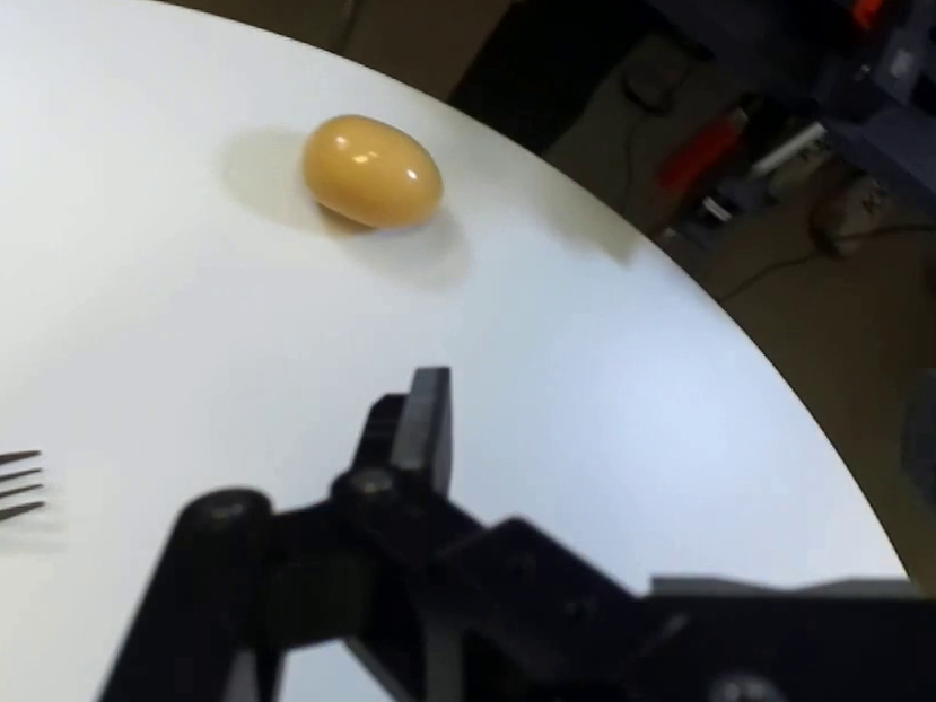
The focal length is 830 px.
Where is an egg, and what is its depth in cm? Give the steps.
Location: (369, 170)
Edges: (304, 145), (439, 201)
Apparent size = √((439 - 304)² + (201 - 145)²) = 146 px
True size ≈ 6.1 cm
Distance = focal length · true size / apparent size = 830 · 6.1 / 146 = 34.7 cm
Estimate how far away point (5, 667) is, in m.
0.285
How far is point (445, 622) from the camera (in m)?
0.096
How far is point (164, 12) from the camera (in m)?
0.373
